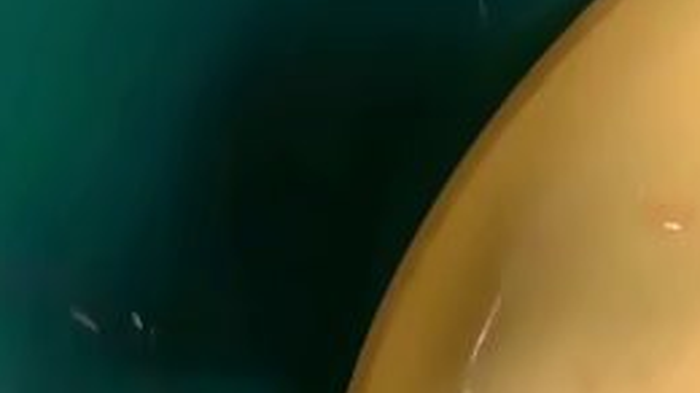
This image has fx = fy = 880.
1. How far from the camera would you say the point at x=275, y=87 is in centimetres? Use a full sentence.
From the look of it, the point at x=275, y=87 is 11 centimeters from the camera.
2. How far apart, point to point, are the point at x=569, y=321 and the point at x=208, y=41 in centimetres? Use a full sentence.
The segment joining the point at x=569, y=321 and the point at x=208, y=41 has a length of 5 centimeters.
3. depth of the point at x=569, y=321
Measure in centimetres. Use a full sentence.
The estimated depth of the point at x=569, y=321 from the camera is 9 centimeters.
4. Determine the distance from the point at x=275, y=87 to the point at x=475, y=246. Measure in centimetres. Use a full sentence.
In the real scene, the point at x=275, y=87 and the point at x=475, y=246 are separated by 3 centimeters, point to point.
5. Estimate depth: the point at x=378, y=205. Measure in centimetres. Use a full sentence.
The estimated depth of the point at x=378, y=205 from the camera is 10 centimeters.
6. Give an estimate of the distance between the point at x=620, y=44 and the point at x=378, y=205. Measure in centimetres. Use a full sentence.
The distance separating the point at x=620, y=44 and the point at x=378, y=205 is roughly 3 centimeters.
